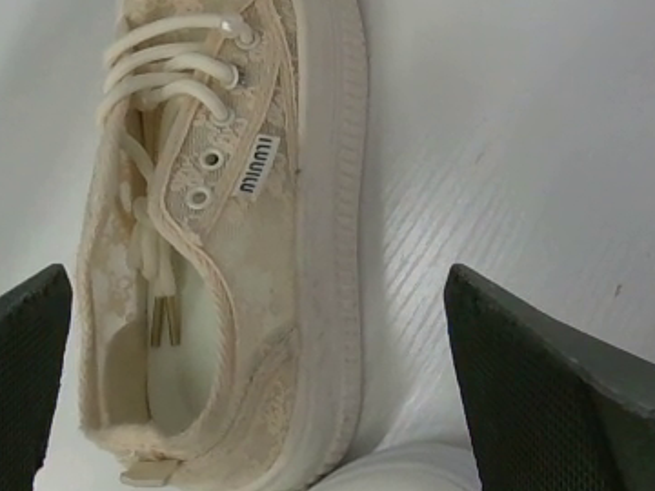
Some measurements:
pixel (581, 304) z-depth (cm): 24.5
front-most of pixel (441, 146), pixel (634, 480): pixel (634, 480)
more distant of pixel (492, 233) / pixel (579, 440): pixel (492, 233)
